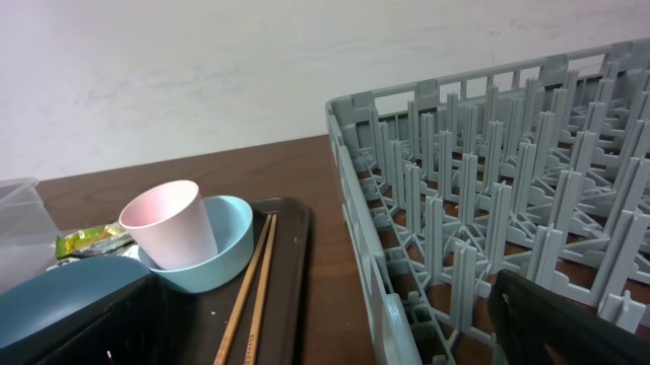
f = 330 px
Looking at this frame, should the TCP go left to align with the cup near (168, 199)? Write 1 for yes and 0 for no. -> 1
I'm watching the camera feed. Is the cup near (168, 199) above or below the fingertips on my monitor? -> above
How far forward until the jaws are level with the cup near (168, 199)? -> about 8.9 inches
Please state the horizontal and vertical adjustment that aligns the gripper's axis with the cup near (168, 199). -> left 6.3 inches; down 3.4 inches
